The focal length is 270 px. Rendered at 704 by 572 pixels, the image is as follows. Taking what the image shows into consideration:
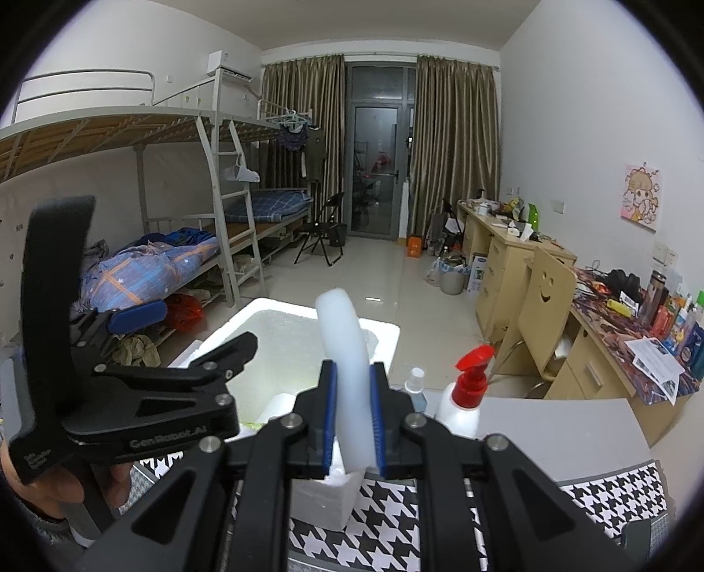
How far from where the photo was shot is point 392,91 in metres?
2.86

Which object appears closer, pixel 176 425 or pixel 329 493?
pixel 176 425

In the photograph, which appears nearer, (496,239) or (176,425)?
(176,425)

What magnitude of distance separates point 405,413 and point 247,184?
6.755 ft

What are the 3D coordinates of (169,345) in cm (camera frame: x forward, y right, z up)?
(152.8, -125.6, -31.2)

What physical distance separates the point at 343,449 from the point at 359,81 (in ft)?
13.61

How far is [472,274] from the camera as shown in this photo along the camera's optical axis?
2299mm

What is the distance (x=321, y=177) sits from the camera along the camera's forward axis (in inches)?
131.92

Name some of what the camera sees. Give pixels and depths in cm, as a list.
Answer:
- curved white foam strip [346,348]: 12.9 cm
- houndstooth-covered table [396,528]: 21.0 cm
- white pump bottle [462,405]: 19.6 cm

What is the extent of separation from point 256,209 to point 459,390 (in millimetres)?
3196

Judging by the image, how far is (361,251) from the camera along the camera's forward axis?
3.35 meters

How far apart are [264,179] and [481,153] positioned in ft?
10.06

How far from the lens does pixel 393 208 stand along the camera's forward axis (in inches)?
142.87

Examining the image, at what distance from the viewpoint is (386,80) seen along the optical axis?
2785 millimetres

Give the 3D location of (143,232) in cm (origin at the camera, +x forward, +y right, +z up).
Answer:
(186.7, -191.8, 61.7)

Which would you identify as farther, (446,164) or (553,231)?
(446,164)

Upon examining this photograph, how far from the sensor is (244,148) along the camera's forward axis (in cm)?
309.6

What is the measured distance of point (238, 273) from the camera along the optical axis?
73.13 inches
